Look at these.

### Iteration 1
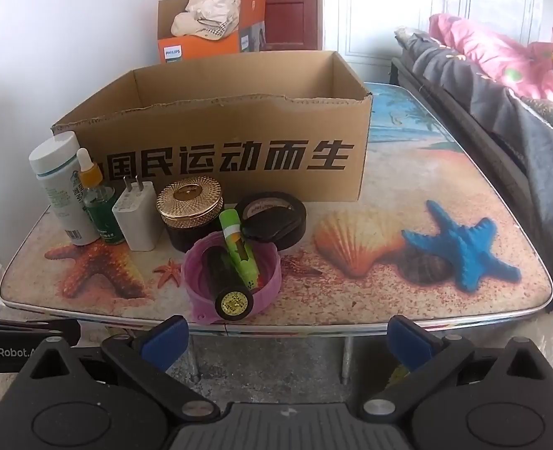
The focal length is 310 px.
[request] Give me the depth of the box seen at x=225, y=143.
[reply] It's about 25.9cm away.
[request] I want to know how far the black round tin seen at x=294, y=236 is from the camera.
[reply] Roughly 25.8cm from the viewpoint.
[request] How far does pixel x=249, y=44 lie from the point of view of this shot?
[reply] It's 131.3cm away.
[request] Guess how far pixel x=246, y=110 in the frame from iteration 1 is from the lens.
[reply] It's about 23.8cm away.

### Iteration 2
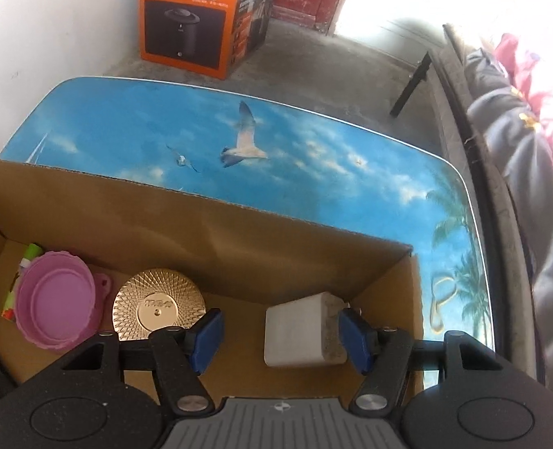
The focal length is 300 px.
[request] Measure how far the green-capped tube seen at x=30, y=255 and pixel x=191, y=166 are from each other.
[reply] Somewhere around 16.7cm.
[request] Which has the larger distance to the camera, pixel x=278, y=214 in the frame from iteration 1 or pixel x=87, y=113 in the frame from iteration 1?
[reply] That's pixel x=87, y=113 in the frame from iteration 1.
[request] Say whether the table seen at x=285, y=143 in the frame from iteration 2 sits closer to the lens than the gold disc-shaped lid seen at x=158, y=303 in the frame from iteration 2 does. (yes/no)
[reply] No.

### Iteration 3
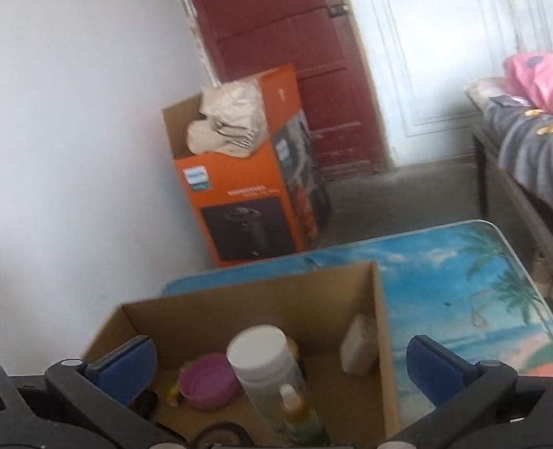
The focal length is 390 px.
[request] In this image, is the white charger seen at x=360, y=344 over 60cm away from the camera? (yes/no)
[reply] No.
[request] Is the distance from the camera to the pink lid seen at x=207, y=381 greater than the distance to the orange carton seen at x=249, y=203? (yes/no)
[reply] No.
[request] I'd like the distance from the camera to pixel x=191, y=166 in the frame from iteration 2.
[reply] That's 27.8cm.
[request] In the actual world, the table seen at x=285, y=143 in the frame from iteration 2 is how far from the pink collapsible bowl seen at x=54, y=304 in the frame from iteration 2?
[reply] Roughly 26.5cm.
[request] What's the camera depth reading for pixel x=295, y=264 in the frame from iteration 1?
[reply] Estimated at 24.6cm.
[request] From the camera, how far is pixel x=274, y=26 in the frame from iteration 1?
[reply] It's 177.6cm away.
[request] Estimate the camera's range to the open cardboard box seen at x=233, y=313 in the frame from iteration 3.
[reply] Roughly 41.6cm from the viewpoint.
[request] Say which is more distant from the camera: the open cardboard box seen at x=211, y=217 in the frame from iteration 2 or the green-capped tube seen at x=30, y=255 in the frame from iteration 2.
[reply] the green-capped tube
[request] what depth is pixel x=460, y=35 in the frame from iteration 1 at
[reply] It's 72.0cm away.
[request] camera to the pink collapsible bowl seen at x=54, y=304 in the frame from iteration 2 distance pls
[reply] Maybe 17.3cm.
